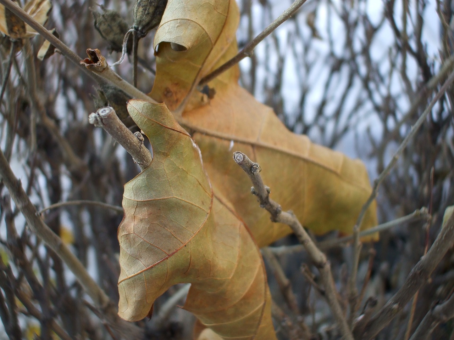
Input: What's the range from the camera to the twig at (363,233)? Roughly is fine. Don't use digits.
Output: thirty centimetres
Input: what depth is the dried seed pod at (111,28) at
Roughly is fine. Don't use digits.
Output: twenty-four centimetres
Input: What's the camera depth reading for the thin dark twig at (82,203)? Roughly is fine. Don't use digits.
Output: twenty-seven centimetres
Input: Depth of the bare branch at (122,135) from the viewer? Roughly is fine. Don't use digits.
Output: nineteen centimetres
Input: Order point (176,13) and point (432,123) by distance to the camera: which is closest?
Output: point (176,13)
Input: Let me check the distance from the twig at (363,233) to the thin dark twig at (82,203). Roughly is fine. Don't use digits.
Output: fourteen centimetres
